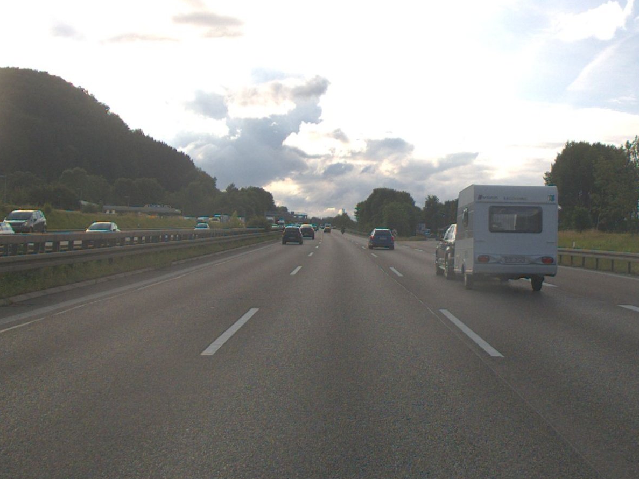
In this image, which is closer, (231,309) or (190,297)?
(231,309)

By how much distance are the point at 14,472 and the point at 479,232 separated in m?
15.8

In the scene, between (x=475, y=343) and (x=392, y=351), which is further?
(x=475, y=343)

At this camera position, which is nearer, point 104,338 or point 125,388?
point 125,388

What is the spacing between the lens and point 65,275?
21.9 metres

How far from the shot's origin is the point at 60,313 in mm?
15328

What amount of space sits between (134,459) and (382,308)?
1094cm

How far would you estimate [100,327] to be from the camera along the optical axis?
43.7 feet

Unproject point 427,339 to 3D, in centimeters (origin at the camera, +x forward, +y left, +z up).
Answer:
(1198, -149, -132)

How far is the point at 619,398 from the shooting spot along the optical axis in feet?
25.5

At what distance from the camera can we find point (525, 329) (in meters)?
13.2

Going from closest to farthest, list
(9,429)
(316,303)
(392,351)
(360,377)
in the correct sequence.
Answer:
(9,429)
(360,377)
(392,351)
(316,303)

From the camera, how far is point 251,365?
9688 mm

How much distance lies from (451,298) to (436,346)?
7685 millimetres

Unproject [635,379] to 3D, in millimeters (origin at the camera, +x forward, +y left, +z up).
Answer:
(8899, -3282, -1388)

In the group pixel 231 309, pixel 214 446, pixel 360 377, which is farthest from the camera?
pixel 231 309

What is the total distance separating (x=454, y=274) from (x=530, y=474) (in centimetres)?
1992

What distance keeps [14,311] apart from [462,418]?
1087 centimetres

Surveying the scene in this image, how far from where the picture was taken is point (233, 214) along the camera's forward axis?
71.2 m

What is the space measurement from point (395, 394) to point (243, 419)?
68.9 inches

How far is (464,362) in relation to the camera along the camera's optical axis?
9.92 m

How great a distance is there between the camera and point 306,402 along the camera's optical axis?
770 centimetres

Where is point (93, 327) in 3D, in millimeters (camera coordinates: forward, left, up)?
(13292, 3379, -1258)
